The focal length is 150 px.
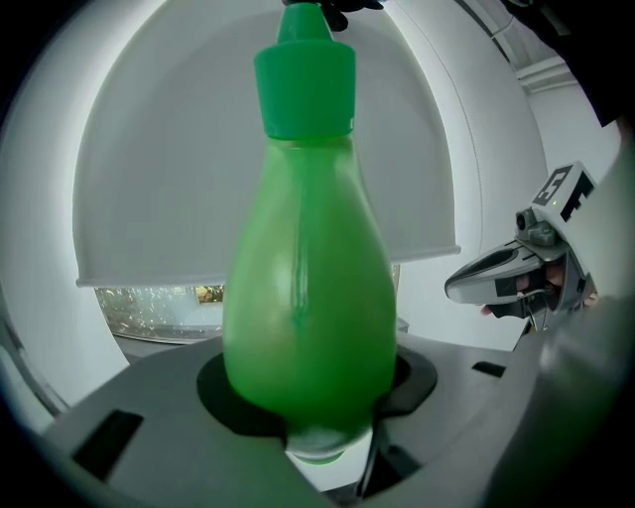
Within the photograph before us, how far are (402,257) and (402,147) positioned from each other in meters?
0.182

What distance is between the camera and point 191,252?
0.529ft

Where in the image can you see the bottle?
[309,309]

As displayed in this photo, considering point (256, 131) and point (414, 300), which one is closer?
point (256, 131)

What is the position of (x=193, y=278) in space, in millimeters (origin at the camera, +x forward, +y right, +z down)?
(165, -166, 34)

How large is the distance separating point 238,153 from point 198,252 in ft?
0.442

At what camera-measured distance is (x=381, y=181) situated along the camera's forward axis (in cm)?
19.8

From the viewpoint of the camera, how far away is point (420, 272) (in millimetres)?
378

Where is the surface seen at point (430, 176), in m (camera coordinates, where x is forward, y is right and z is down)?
(0.217, 0.202, -0.139)

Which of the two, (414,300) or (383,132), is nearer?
(383,132)

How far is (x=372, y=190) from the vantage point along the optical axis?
0.198m

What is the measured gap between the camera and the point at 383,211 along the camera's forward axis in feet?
0.681

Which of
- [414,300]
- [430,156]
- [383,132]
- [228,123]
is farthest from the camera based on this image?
[414,300]

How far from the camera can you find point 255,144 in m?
0.154

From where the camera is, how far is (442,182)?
0.225 metres

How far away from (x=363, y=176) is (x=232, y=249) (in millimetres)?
199

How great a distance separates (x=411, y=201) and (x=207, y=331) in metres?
0.648

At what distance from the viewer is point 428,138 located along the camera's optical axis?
0.203 meters
